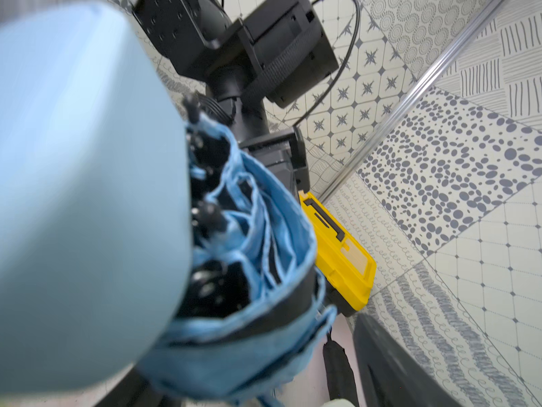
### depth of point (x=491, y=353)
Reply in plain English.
Looking through the camera, point (x=491, y=353) is about 43.6 cm away.

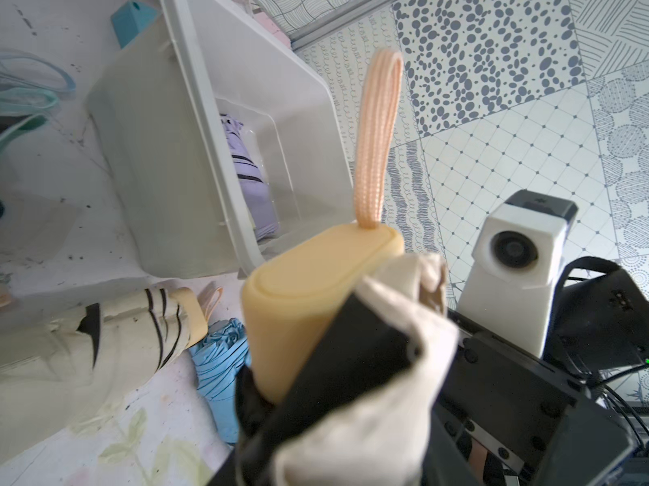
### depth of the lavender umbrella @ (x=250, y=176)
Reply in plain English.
Looking through the camera, the lavender umbrella @ (x=250, y=176) is about 37.2 cm away.

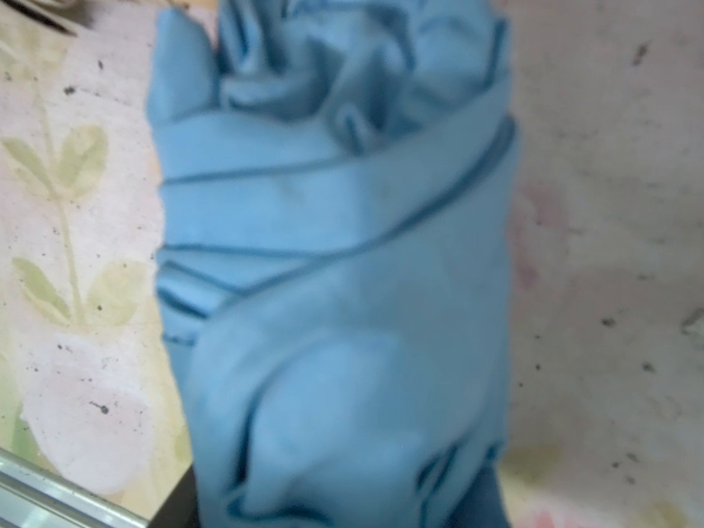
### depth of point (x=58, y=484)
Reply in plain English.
Looking through the camera, point (x=58, y=484) is about 15.4 cm away.

